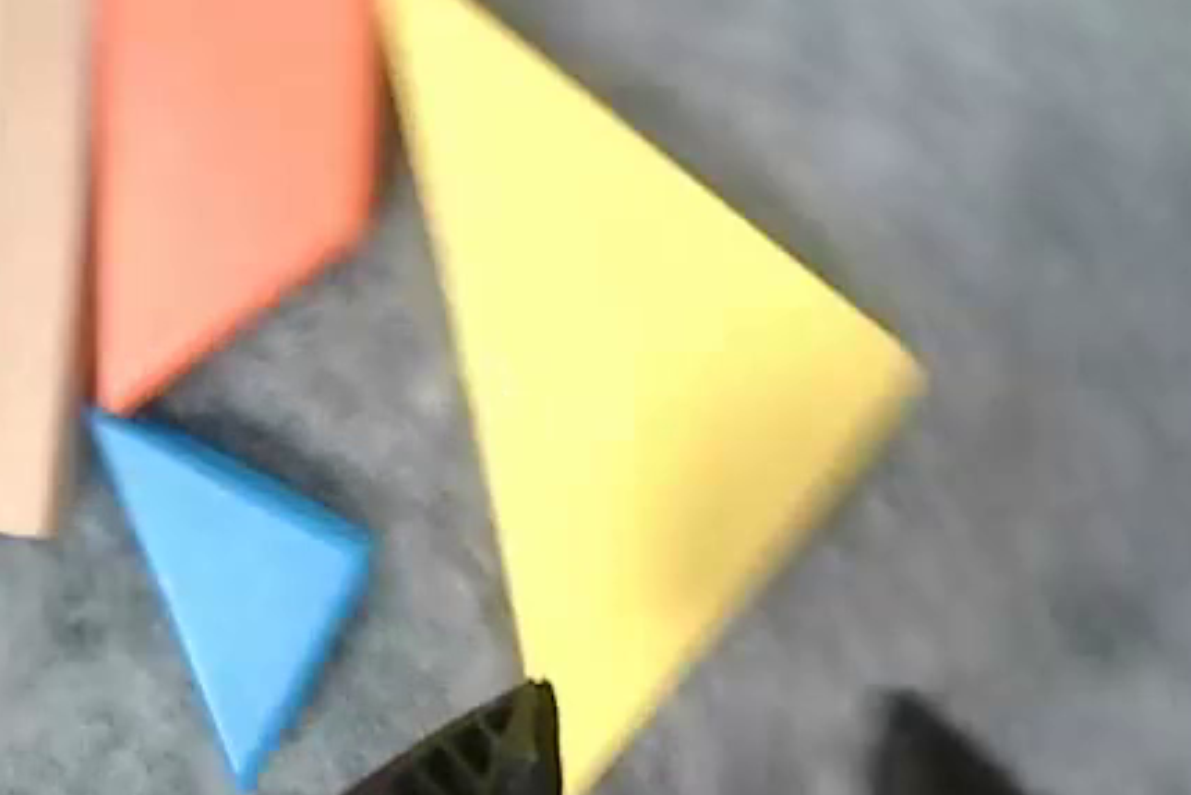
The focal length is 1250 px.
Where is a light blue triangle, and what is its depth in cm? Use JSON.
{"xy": [250, 572], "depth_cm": 14.6}
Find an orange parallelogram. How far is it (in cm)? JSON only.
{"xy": [234, 114], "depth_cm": 13.1}
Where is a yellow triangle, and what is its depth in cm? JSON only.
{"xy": [635, 394], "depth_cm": 14.7}
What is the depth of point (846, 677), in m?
0.163
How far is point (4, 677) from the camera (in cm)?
15.8
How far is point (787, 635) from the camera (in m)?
0.161
